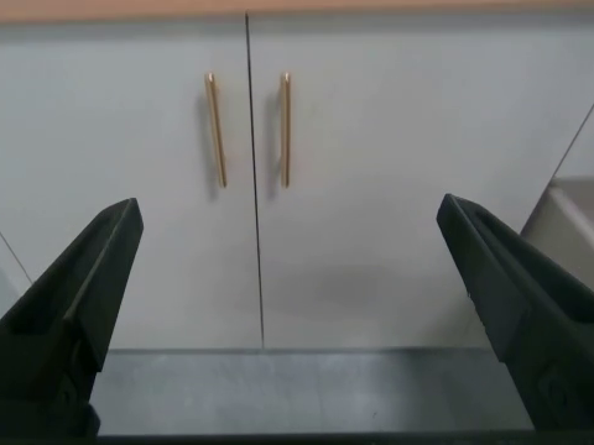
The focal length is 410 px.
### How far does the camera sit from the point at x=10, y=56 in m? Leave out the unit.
0.381

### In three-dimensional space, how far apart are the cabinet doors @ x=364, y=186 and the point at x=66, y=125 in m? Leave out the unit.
0.365

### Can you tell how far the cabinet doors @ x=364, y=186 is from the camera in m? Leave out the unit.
0.526

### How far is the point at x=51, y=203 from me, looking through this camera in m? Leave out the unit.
0.516

